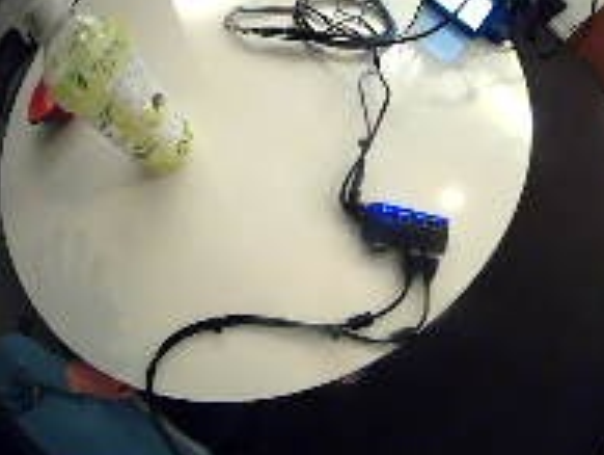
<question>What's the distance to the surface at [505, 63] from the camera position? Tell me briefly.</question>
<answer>The depth of the surface at [505, 63] is 10.2 inches.</answer>
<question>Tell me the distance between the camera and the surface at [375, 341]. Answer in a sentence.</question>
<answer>From where the picture was taken, the surface at [375, 341] is about 8.4 inches away.</answer>
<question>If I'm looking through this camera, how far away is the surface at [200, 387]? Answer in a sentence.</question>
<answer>From the viewpoint of this photo, the surface at [200, 387] is 8.3 inches away.</answer>
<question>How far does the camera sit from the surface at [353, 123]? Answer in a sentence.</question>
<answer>The distance from the camera to the surface at [353, 123] is 9.7 inches.</answer>
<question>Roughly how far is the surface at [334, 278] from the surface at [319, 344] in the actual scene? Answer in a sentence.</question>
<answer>The vector from the surface at [334, 278] to the surface at [319, 344] has a length of 2.6 inches.</answer>
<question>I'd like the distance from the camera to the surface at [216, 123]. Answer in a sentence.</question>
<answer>By my estimate, the surface at [216, 123] is 9.6 inches from the camera.</answer>
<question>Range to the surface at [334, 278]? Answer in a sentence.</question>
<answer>The camera sees the surface at [334, 278] at a depth of 8.9 inches.</answer>
